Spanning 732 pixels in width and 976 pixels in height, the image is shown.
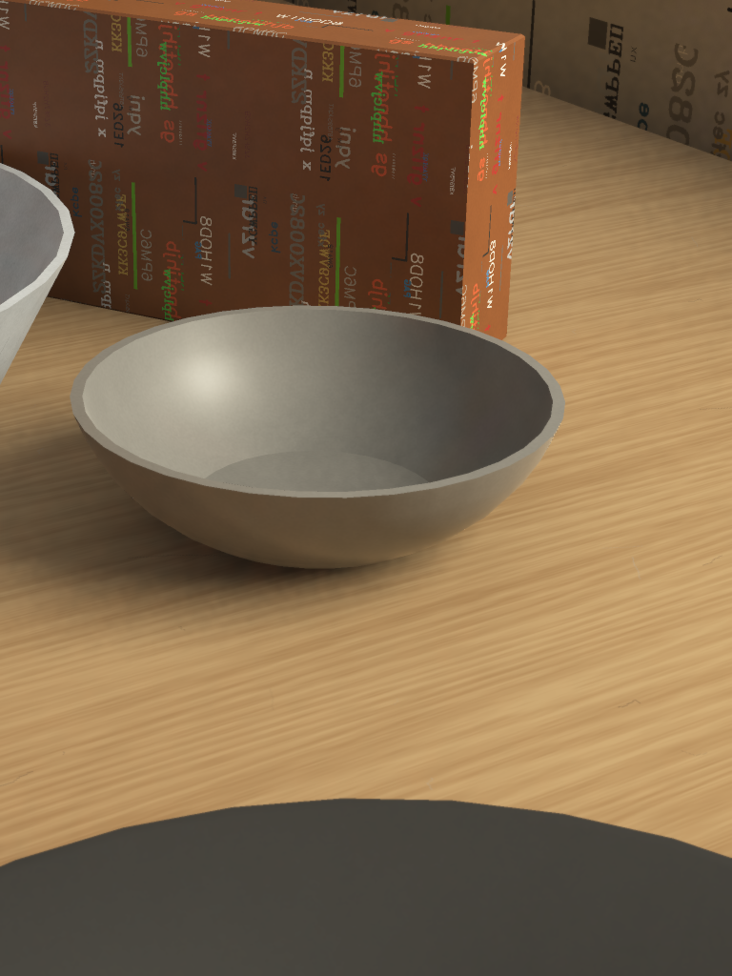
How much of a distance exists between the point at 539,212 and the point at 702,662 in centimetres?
32.9

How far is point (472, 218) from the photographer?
1.826 feet

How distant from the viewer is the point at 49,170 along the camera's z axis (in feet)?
1.994

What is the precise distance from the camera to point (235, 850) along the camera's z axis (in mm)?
329

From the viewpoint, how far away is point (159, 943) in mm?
315

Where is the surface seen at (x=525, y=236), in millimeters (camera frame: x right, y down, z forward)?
(57, -90, 698)

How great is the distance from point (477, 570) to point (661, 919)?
156mm

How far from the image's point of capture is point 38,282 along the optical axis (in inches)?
19.92

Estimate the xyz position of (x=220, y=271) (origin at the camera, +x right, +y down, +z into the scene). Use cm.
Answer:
(-4.5, -6.6, 59.5)

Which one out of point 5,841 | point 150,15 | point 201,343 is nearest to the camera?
point 5,841

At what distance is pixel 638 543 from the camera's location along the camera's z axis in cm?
48.0

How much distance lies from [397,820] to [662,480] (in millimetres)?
202

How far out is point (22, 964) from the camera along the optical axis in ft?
1.005

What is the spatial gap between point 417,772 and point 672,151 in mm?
478

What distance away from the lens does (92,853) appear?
0.323 metres

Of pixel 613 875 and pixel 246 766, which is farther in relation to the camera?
pixel 246 766

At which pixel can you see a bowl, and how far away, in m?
(316, 429), 0.519 m
